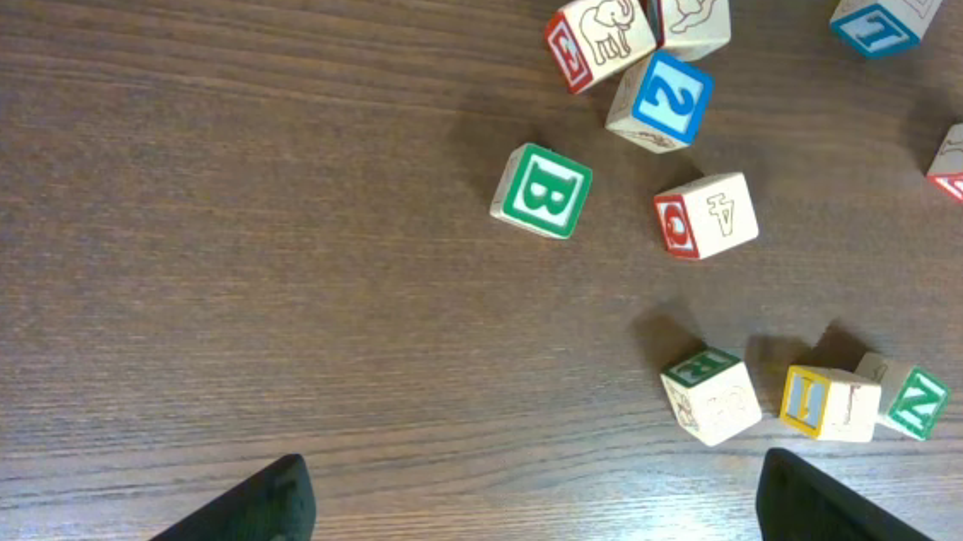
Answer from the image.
axial distance tip to the red-edged block located at (562, 40) (centimetres): 18
TCP correction for the red-edged block located at (562, 40) (centimetres): right 1, up 6
Up/down to aim the jaws at the blue-lettered block located at (888, 5) (camera frame): up
the blue-lettered block located at (888, 5) depth along approach from the jaw tips (centimetres): 20
